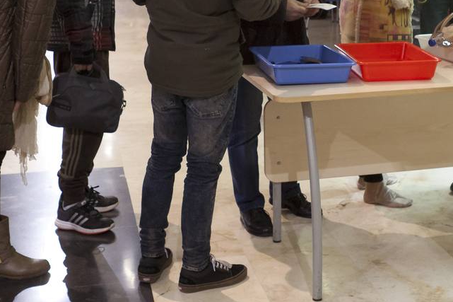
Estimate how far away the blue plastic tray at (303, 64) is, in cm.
283.0
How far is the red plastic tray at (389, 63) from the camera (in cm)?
286.3
